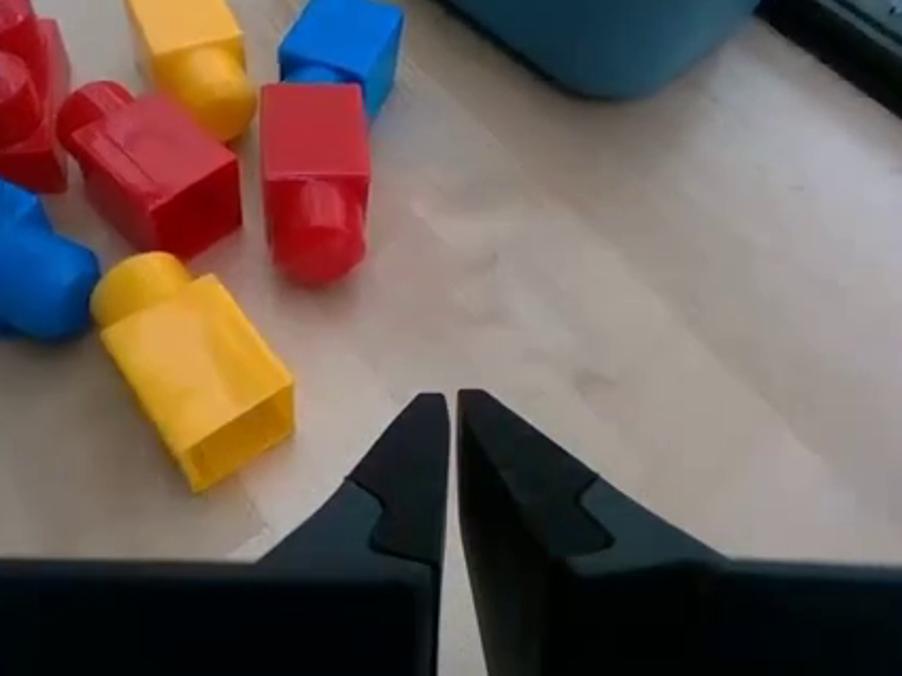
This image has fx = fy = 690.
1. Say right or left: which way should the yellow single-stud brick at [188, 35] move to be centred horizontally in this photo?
right
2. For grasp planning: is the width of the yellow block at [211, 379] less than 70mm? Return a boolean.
true
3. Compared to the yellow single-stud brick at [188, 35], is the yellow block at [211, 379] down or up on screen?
down
